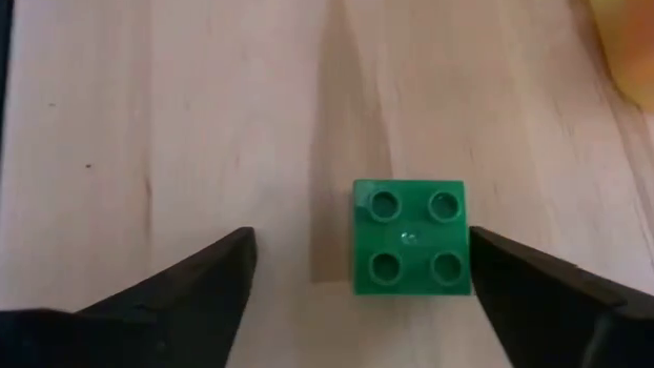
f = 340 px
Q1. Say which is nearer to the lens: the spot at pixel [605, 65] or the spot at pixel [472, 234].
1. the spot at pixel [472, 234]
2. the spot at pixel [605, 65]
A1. 1. the spot at pixel [472, 234]

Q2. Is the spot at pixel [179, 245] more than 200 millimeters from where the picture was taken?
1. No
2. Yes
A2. 1. No

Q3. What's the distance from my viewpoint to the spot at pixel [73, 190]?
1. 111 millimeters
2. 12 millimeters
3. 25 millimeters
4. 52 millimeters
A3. 1. 111 millimeters

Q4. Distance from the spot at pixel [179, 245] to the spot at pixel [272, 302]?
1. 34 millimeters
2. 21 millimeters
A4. 1. 34 millimeters

